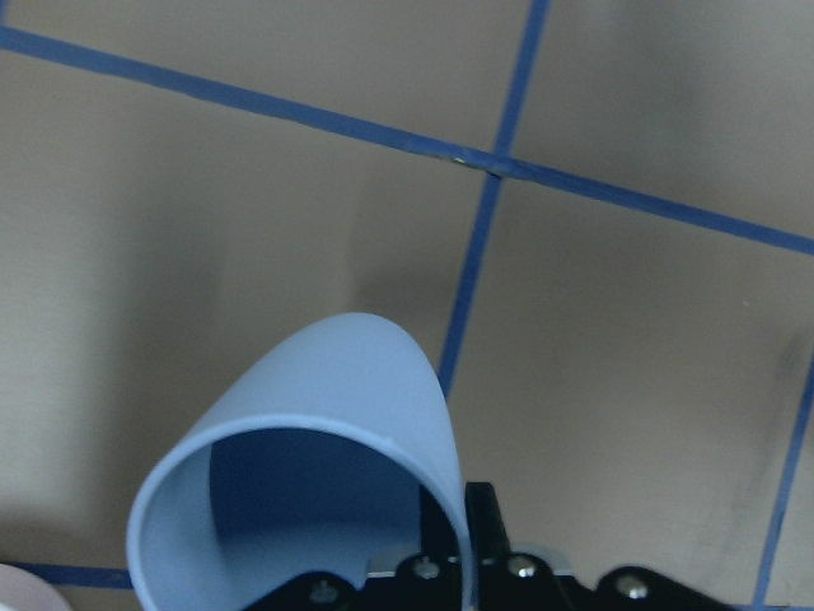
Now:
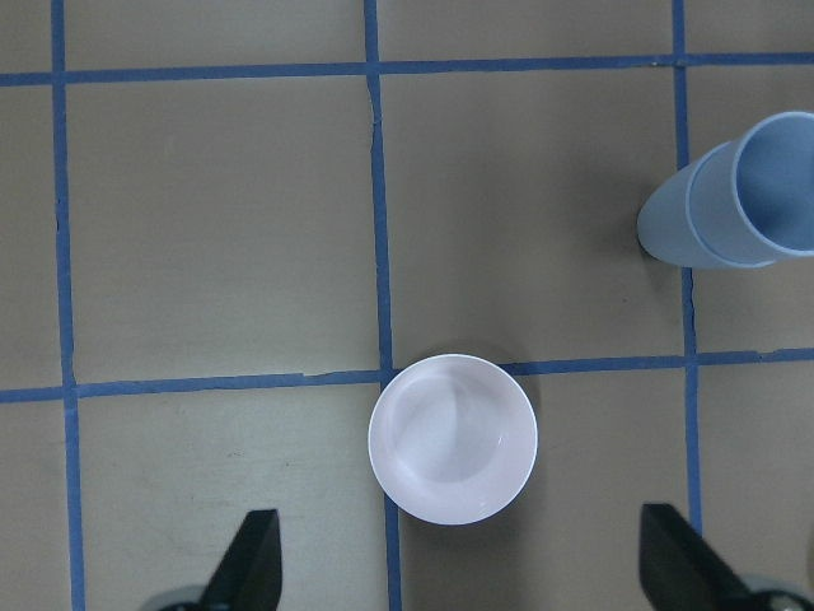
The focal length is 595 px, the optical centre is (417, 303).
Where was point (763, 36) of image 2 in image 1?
[619, 163]
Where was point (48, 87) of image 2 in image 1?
out of view
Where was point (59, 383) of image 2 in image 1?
out of view
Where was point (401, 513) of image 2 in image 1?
out of view
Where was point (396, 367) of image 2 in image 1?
out of view
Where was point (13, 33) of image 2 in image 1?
out of view
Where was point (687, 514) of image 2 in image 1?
out of view
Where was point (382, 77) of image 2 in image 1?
out of view
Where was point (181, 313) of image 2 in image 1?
out of view
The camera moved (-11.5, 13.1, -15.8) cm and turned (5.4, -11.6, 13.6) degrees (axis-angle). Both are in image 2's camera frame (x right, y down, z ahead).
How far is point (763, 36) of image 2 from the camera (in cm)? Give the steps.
Same point in image 1: (619, 163)
Lens distortion: small
Without the rotation = (619, 163) rotated by (-5.4, 11.6, -13.6) degrees = (721, 150)
Disparity in y = 150 - 36 = 114 px
Pixels from centre = 150 - 303 = -153 px
Depth = (focal length * move down - pixels from centre * move ahead) / disparity = (595 * 13.1 - (-153) * (-15.8)) / 114 = (7794.5 - 2417.4) / 114 = 5377.1 / 114 = 47.2 cm
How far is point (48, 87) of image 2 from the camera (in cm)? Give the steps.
Same point in image 1: out of view, so can't triangulate
Estimated depth ~ 44.5 cm
